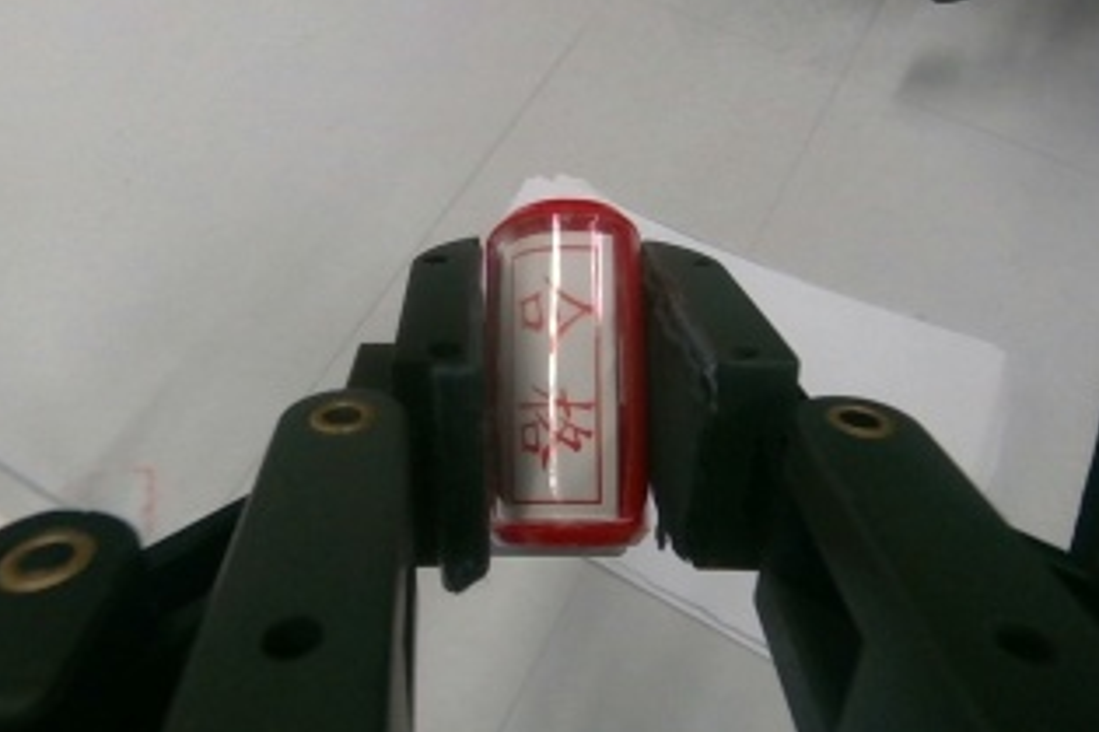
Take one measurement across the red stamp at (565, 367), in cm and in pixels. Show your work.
Actual span: about 4.7 cm
Edges: (565, 201), (565, 551)
Span in pixels = 551 - 201 = 350 px
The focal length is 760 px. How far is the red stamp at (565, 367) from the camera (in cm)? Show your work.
Depth = focal length * actual span / span in pixels = 760 * 4.7 / 350 = 10.2 cm
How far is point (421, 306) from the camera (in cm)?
9.6
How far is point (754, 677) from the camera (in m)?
0.185
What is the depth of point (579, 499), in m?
0.099
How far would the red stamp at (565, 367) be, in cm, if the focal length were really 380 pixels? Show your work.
Depth = focal length * actual span / span in pixels = 380 * 4.7 / 350 = 5.1 cm
